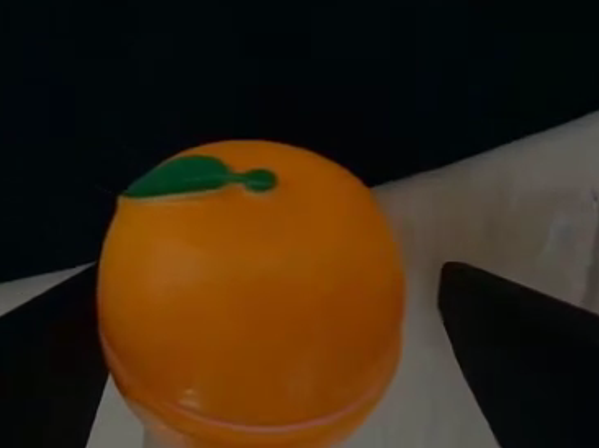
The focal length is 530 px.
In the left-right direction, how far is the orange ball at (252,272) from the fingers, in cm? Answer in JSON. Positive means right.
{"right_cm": -0.7}
